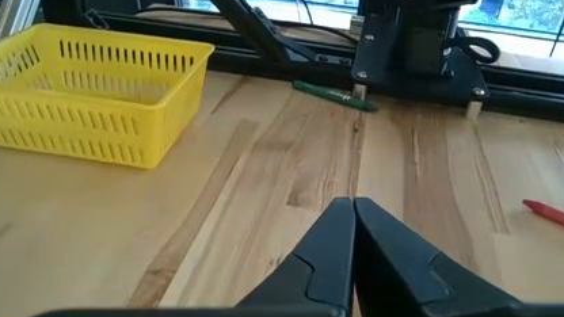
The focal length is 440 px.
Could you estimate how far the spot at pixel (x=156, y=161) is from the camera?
roughly 12 in
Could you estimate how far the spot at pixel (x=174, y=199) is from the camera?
roughly 11 in
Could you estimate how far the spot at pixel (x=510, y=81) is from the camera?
roughly 17 in
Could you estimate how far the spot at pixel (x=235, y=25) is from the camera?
roughly 16 in
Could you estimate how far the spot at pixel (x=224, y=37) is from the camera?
roughly 19 in
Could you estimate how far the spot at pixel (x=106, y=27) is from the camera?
roughly 18 in
